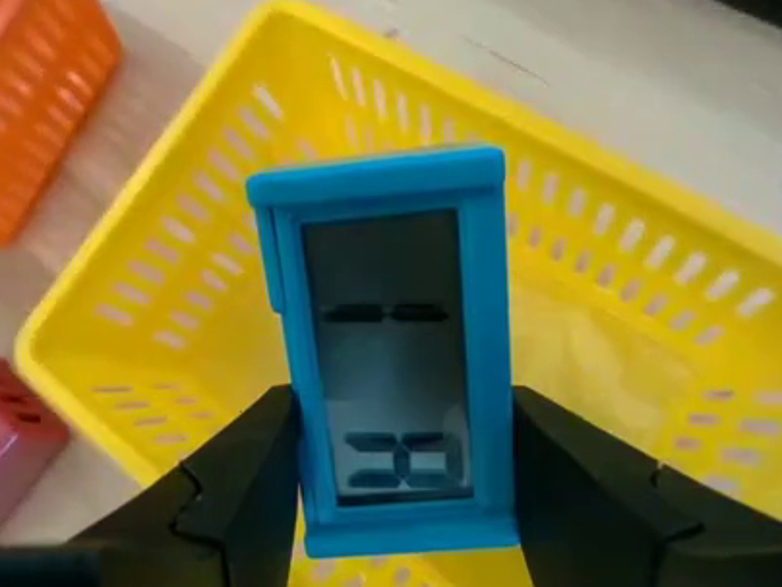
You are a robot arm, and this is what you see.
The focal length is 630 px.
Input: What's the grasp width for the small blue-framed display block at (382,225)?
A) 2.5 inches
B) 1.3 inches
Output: B)
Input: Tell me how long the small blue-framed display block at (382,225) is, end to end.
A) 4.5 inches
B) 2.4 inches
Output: B)
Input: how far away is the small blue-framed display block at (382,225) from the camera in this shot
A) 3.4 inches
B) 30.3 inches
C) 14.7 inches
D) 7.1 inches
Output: A)
